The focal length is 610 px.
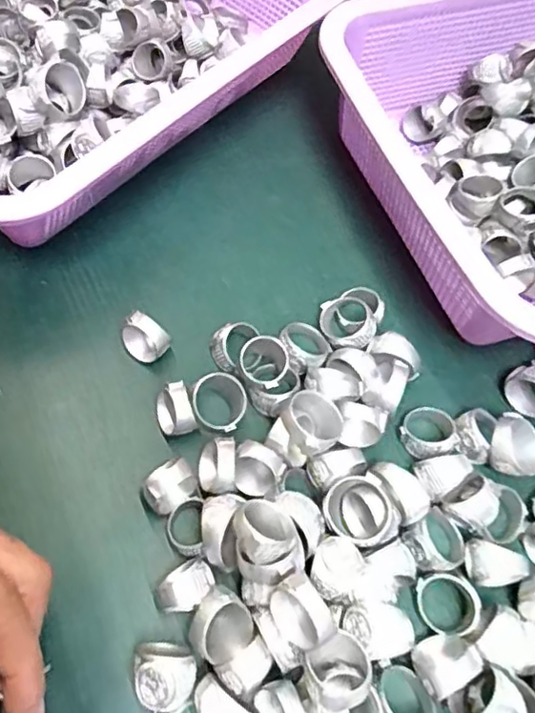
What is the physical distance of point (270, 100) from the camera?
0.402 meters

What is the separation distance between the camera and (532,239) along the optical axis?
0.363m

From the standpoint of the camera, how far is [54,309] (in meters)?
0.317

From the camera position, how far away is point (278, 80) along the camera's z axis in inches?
16.24

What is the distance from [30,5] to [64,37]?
40 millimetres

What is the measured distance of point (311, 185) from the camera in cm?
38.9

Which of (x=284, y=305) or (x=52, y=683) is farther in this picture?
(x=284, y=305)

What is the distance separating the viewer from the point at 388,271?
1.231ft

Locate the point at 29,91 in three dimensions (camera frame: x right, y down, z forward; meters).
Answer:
(-0.123, -0.137, 0.285)

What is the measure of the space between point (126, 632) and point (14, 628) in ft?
0.333

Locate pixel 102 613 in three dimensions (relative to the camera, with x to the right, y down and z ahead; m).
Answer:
(-0.072, 0.106, 0.272)

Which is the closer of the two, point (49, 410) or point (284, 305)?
point (49, 410)

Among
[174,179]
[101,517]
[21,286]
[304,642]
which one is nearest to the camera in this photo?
[304,642]

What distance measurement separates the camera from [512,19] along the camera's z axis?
0.398 meters

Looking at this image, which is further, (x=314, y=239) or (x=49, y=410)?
(x=314, y=239)

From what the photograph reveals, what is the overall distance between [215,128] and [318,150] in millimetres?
71

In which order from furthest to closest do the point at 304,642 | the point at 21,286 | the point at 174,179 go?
the point at 174,179 > the point at 21,286 > the point at 304,642

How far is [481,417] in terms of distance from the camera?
13.24 inches

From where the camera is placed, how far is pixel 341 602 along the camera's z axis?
0.903 ft

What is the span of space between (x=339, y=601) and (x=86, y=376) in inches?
5.97

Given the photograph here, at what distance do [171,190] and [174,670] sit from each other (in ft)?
0.802

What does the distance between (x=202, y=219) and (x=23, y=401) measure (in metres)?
0.147

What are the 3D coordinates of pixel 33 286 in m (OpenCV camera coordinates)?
(-0.128, -0.039, 0.318)
